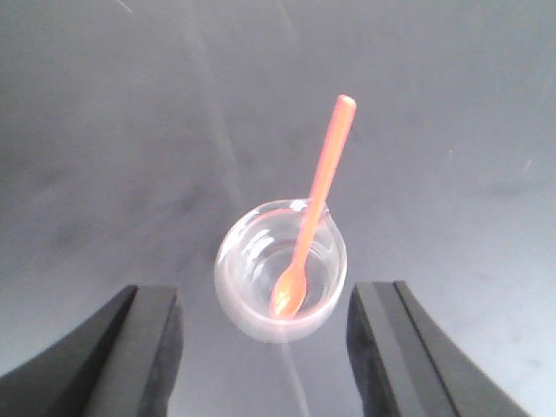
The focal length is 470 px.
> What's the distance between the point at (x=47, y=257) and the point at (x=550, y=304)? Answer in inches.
Approx. 12.0 inches.
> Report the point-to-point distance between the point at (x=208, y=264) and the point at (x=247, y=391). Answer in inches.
Approx. 3.0 inches.
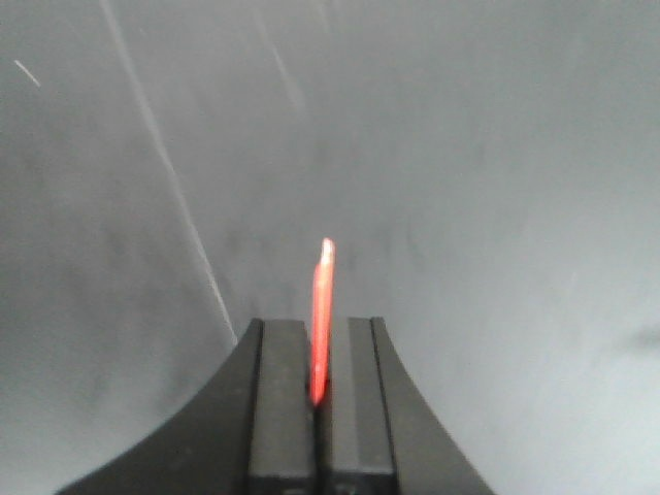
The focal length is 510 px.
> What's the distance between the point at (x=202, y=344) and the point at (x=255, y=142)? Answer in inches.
Approx. 4.1 inches.
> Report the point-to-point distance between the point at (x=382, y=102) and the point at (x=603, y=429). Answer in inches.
Approx. 6.9 inches.
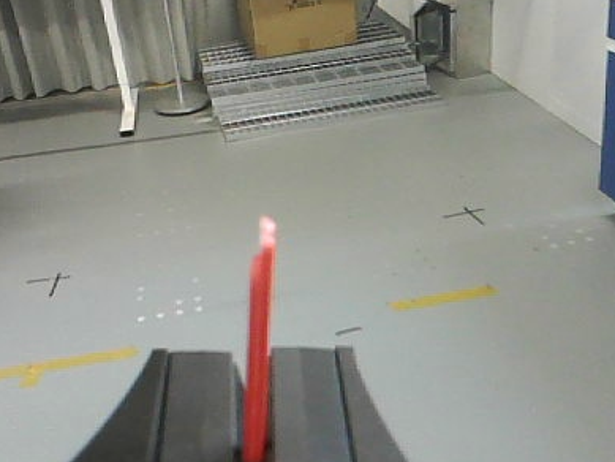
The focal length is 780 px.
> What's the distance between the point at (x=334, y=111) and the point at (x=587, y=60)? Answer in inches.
Approx. 39.8 inches.
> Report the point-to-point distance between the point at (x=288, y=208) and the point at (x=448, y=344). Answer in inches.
Approx. 34.7 inches.
